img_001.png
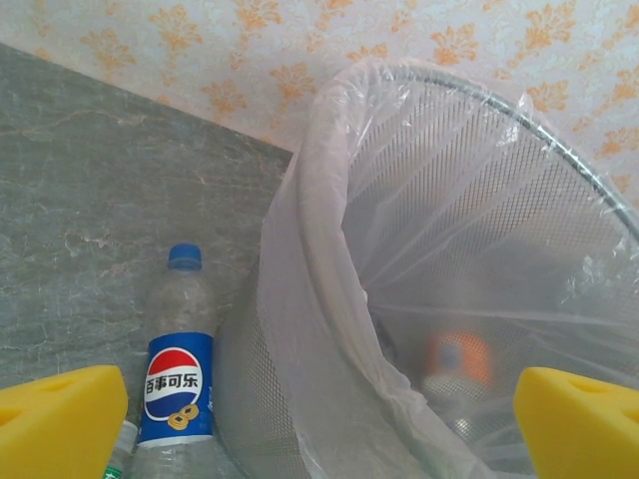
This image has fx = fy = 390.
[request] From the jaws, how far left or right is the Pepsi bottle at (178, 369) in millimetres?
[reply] 108 to the left
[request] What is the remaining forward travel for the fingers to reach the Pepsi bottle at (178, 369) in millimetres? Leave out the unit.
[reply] 155
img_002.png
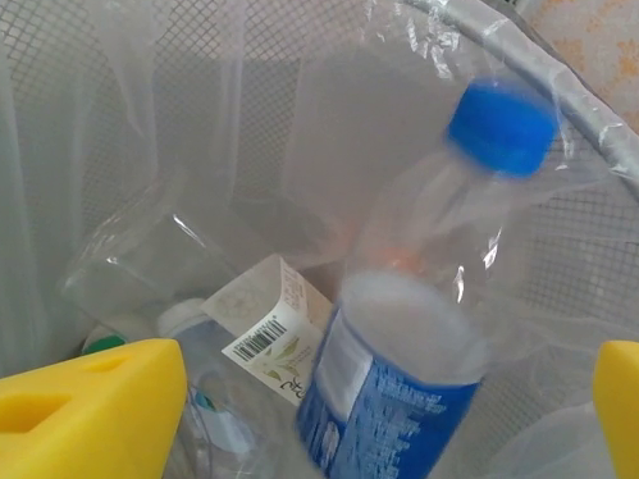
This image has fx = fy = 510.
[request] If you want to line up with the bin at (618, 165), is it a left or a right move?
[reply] right
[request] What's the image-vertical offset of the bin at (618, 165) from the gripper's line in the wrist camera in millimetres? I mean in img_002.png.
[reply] 12 up
